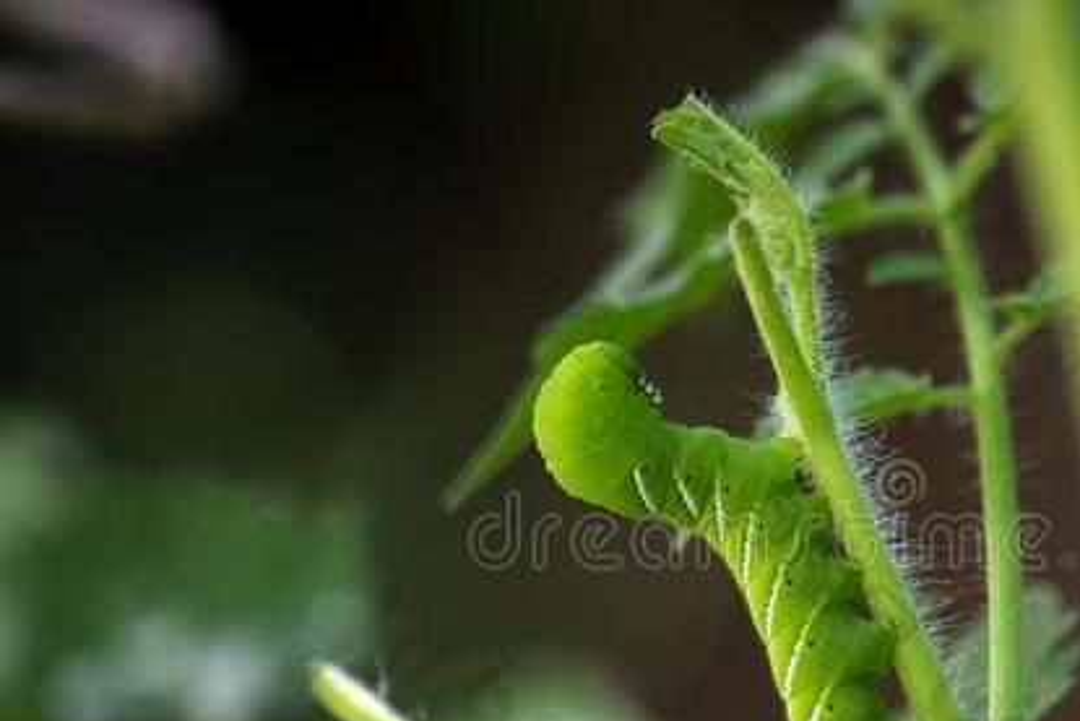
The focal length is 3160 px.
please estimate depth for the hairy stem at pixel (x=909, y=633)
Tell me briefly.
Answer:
Depth: 29.1 cm.
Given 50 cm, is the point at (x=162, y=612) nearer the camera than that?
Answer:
Yes.
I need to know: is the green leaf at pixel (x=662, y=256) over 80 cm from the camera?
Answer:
No.
